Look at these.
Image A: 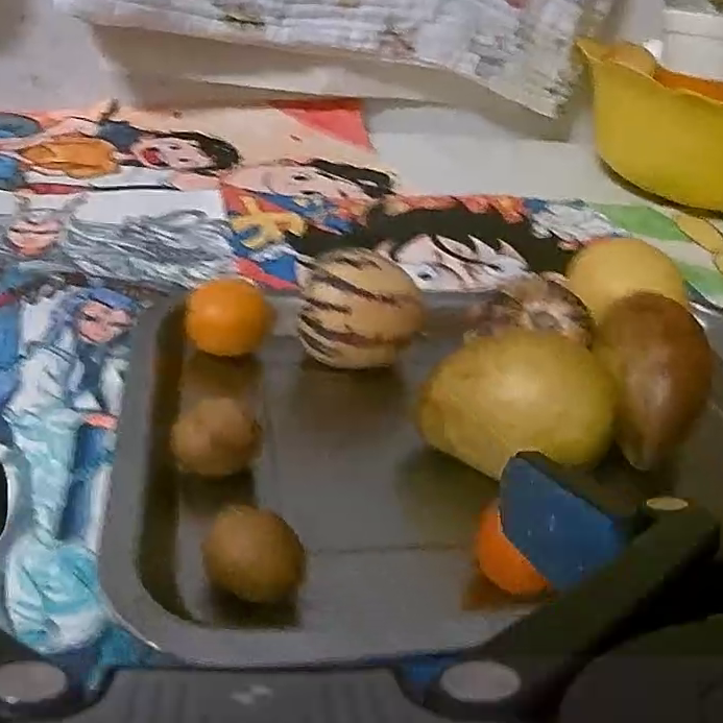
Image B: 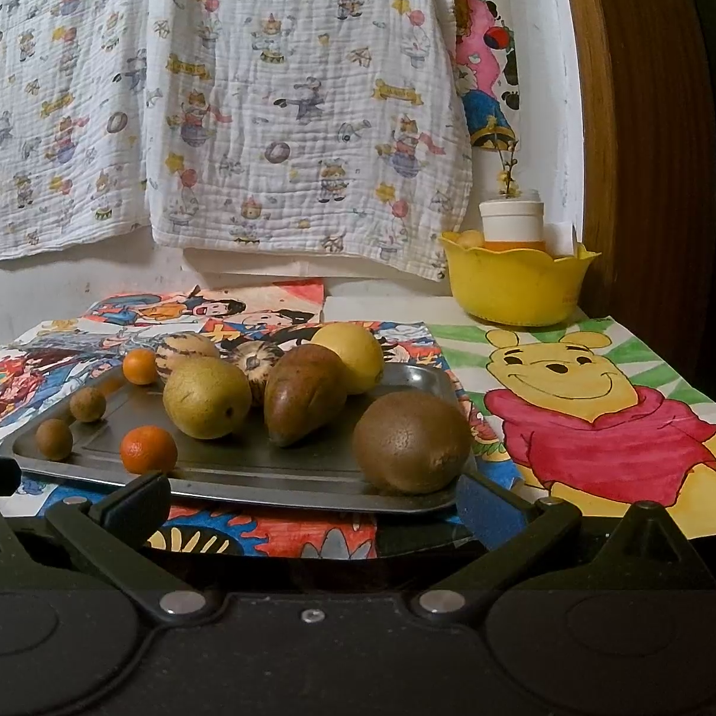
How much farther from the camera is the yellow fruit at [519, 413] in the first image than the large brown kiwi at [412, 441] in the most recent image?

4.1 centimeters

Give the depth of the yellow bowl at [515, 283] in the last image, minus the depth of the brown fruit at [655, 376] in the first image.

19.6 centimeters

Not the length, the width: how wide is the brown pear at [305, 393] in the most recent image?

6.3 centimeters

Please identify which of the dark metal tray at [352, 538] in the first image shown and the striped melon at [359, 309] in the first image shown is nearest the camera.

the dark metal tray

